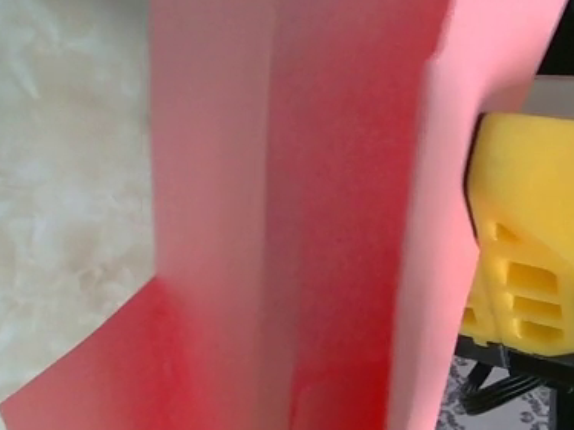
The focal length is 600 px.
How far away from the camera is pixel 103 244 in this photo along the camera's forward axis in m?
0.280

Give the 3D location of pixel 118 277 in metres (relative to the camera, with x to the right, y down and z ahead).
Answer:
(-0.079, 0.030, 0.288)

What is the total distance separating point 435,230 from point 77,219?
206 millimetres

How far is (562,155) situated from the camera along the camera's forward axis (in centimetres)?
10.4

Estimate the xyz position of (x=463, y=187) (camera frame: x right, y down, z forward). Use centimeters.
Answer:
(3.0, -0.5, 10.2)

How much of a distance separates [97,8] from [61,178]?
0.079 metres

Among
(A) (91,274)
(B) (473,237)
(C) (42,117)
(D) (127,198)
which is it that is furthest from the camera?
(D) (127,198)

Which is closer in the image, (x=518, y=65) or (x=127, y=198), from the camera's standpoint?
(x=518, y=65)

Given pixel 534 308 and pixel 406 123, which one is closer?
pixel 406 123

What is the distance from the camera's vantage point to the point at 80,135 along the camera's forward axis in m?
0.267

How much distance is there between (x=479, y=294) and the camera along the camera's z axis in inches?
4.93

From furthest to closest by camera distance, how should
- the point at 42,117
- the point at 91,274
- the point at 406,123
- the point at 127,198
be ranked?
the point at 127,198
the point at 91,274
the point at 42,117
the point at 406,123

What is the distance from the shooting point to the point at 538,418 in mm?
652

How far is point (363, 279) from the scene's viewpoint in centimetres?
8.5

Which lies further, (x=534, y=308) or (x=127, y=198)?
(x=127, y=198)

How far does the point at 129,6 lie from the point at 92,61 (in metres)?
0.041

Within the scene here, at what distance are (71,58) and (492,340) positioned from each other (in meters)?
0.208

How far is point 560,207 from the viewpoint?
10.3 centimetres

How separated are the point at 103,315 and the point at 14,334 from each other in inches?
1.96

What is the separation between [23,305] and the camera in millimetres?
238

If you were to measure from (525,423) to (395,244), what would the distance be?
0.670 meters

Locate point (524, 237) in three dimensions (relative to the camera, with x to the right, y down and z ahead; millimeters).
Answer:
(42, 4, 104)

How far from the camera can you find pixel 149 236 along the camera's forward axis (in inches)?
12.19
